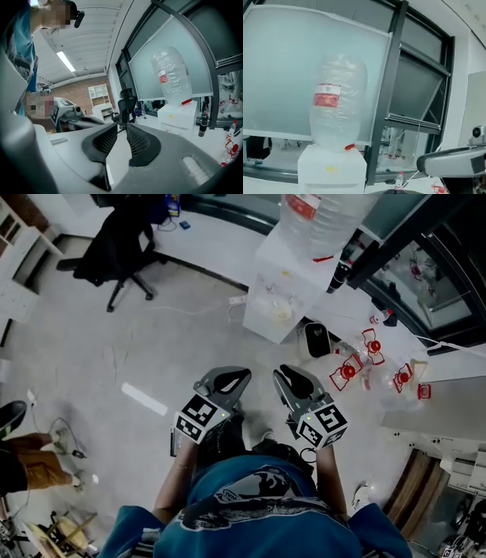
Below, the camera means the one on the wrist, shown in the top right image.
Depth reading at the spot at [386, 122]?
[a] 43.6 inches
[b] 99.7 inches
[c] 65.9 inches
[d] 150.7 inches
[a] 43.6 inches

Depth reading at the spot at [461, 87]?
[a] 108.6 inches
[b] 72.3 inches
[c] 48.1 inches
[c] 48.1 inches

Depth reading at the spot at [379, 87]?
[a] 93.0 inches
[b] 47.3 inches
[b] 47.3 inches

